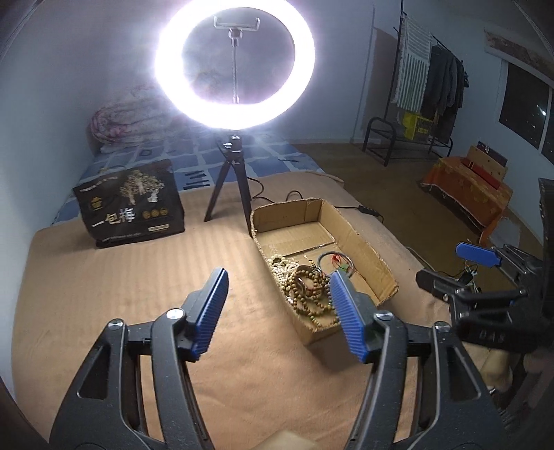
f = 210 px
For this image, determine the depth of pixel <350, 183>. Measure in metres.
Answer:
Looks like 1.403 m.
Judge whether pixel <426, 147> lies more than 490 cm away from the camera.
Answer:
No.
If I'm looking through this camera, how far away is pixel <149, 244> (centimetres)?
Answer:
Looks like 39.6 cm.
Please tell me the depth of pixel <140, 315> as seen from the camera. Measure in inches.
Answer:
Looks like 10.7 in.
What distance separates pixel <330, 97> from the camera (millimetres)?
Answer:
It's roughly 1720 mm from the lens.
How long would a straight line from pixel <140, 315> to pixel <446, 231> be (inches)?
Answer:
Somewhere around 60.3 in.
